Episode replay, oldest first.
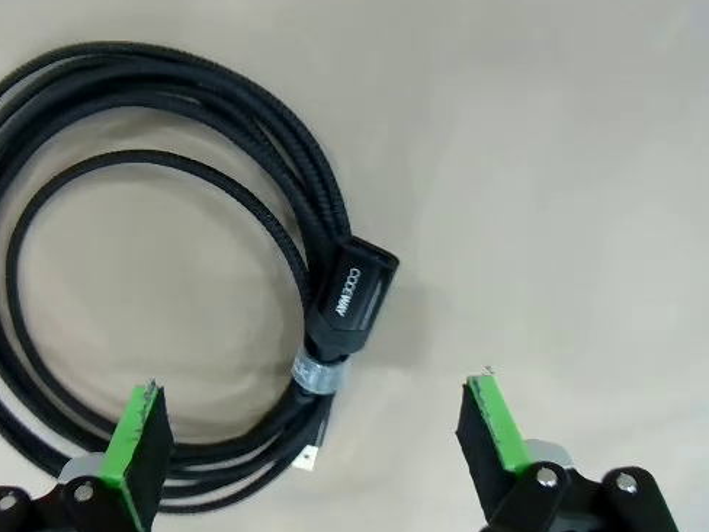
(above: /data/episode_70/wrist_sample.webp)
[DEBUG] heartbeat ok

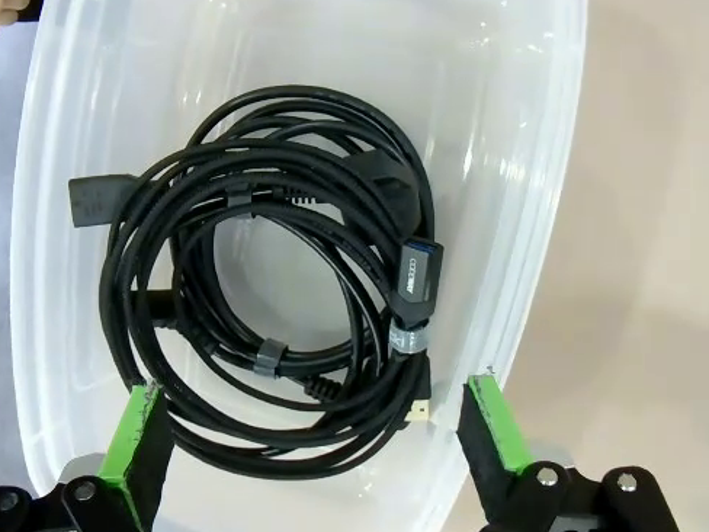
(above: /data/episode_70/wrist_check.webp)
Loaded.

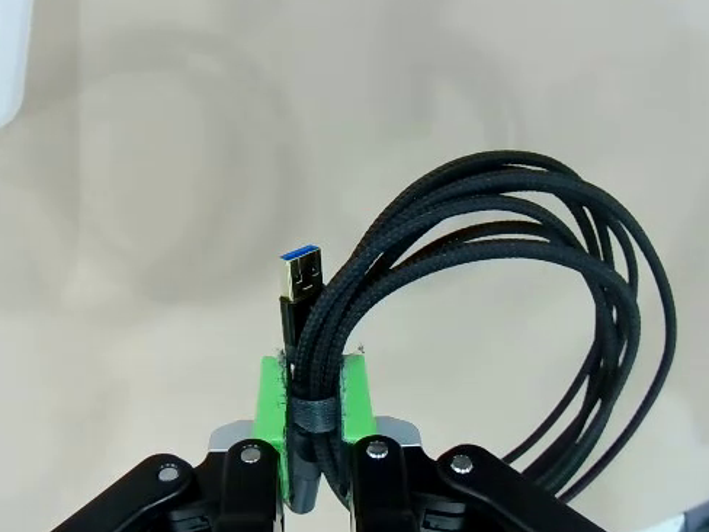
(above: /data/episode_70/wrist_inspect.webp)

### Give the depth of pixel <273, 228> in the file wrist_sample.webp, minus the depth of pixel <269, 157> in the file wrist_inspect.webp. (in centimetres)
-12.9

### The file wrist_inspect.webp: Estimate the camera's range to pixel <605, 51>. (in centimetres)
31.6

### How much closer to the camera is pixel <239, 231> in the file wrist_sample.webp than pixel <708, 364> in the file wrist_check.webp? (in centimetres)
11.1

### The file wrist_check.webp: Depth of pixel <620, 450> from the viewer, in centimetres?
29.5

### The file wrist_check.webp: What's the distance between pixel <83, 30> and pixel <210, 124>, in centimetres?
8.5

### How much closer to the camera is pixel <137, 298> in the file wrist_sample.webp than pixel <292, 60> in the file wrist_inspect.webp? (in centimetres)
11.1

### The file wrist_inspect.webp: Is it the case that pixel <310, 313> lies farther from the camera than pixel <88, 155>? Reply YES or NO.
NO

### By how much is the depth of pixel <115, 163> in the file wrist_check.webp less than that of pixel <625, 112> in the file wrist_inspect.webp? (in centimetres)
7.7

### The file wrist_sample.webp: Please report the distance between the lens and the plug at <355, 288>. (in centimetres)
13.9

